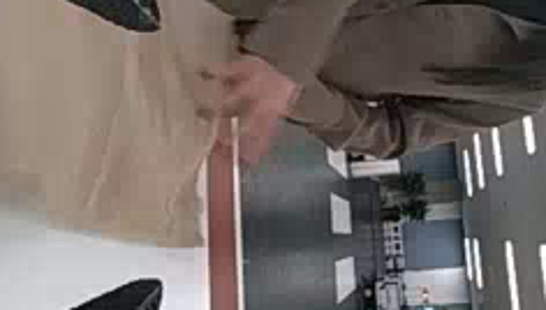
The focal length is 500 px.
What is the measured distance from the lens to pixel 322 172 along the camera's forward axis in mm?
6454

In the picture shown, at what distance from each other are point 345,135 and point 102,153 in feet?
1.361

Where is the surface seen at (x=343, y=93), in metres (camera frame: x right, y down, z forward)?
(0.114, -0.098, 0.794)

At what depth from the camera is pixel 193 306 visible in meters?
0.650

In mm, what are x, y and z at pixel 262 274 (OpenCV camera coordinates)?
(-60, 863, 3705)

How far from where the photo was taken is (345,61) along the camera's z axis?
0.750m

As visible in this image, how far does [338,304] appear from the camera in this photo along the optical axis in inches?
262.34

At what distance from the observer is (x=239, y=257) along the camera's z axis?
328.2cm

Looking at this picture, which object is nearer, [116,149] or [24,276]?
[24,276]

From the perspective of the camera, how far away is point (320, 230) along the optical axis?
597.3cm

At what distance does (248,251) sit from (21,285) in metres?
3.152

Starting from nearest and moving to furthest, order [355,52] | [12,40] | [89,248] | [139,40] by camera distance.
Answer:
[12,40]
[89,248]
[139,40]
[355,52]

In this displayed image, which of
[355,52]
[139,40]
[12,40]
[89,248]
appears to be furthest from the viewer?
[355,52]

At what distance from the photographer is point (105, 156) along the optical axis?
0.488 m

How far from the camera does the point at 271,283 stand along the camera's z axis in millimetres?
3936

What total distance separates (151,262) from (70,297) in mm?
127

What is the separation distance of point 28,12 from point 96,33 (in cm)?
7.8

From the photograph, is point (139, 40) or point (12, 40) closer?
point (12, 40)

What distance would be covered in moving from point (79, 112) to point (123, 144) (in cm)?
6.5

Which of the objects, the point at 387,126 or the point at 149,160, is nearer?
the point at 149,160

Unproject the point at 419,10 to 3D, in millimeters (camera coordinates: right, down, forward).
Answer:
(206, -203, 678)

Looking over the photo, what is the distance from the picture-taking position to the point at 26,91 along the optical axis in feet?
1.329

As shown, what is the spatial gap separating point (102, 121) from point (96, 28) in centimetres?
8.5
